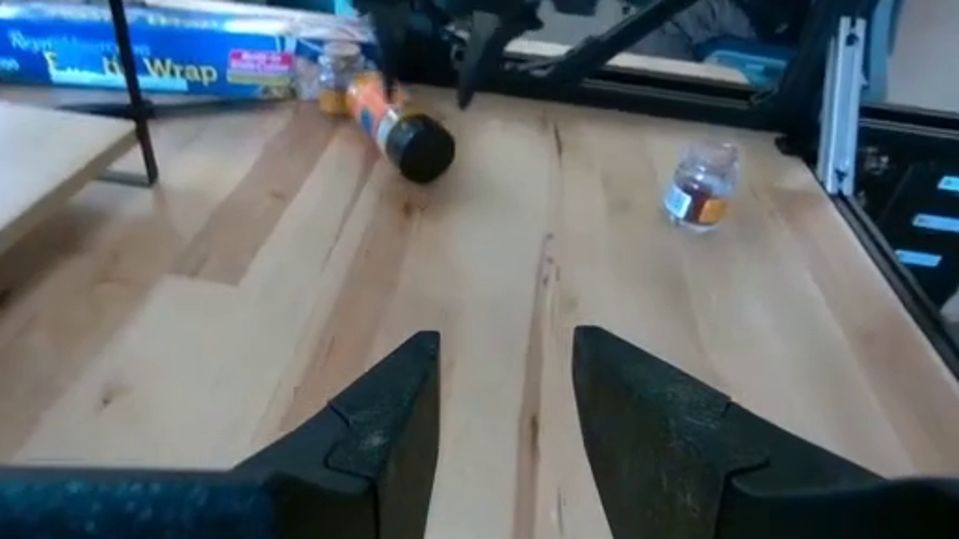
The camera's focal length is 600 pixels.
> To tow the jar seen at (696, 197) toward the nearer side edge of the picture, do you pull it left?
No
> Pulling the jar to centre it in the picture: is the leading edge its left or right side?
Left
